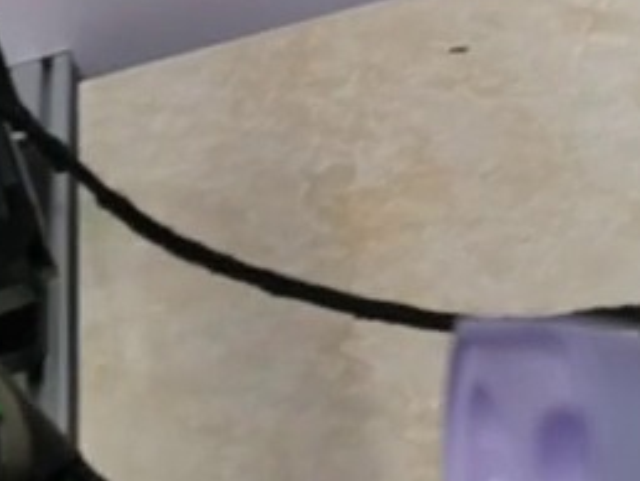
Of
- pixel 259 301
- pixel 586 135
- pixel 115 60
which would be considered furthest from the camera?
pixel 115 60

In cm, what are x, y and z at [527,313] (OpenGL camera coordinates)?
(8.6, -3.0, -52.3)

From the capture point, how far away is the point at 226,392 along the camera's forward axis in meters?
0.52

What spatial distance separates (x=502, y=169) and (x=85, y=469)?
1.088 feet

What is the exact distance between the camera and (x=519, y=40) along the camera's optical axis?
2.320 ft

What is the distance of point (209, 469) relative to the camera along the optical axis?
1.602ft

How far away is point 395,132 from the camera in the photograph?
0.66 meters

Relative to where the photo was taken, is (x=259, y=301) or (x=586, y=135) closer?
(x=259, y=301)

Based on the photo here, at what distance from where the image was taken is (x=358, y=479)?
469mm

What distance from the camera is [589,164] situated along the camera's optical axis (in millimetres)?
598

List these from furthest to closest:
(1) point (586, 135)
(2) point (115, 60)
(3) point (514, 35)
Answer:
(2) point (115, 60) → (3) point (514, 35) → (1) point (586, 135)

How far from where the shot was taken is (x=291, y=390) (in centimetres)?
51.6

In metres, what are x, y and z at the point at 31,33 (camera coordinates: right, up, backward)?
(-0.189, 0.135, -0.807)

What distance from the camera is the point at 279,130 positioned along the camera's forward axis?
0.68 metres

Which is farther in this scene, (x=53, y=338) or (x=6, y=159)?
(x=53, y=338)

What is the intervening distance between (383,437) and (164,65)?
1.193 ft

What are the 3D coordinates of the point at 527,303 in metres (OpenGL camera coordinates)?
(0.087, -0.027, -0.528)

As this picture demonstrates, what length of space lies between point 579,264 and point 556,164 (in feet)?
0.26

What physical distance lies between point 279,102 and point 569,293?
0.24m

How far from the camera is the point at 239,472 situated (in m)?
0.48

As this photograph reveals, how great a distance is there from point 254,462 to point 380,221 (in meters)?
0.15

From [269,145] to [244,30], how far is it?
0.18 m

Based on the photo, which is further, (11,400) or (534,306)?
(534,306)
